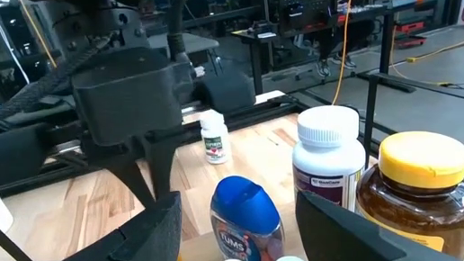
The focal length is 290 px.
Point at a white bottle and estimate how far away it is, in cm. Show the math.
Location: (329, 161)
Endpoints: (293, 150), (365, 161)
Size in pixels = √((365 - 293)² + (161 - 150)²) = 73 px
Physical size ≈ 6.0 cm
Distance from the camera = focal length × physical size / size in pixels = 290 × 6.0 / 73 = 23.8 cm
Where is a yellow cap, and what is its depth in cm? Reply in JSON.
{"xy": [423, 158], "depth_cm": 16.7}
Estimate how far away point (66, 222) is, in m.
0.470
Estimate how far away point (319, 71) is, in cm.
320.3
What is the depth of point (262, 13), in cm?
341.6
